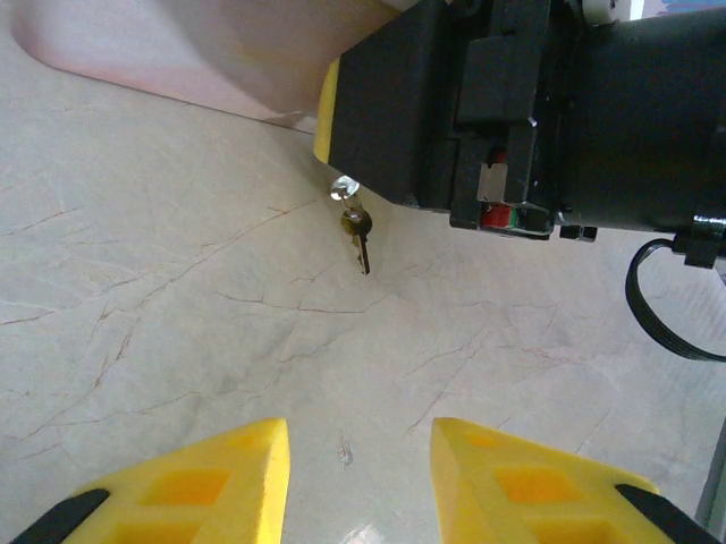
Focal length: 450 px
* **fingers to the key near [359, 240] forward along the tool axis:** 4in
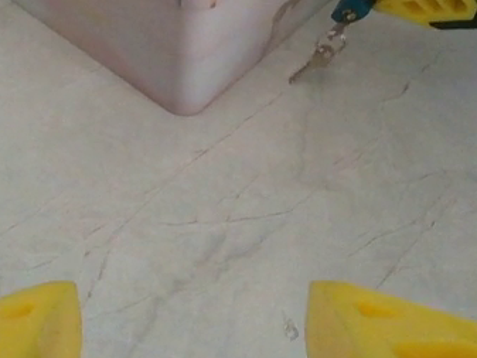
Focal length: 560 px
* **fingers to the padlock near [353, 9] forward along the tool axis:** 8in
